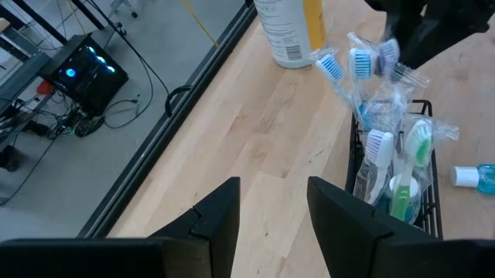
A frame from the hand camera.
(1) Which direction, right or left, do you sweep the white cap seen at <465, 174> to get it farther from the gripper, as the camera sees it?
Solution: Right.
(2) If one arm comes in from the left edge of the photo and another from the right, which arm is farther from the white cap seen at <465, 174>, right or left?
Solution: Left.
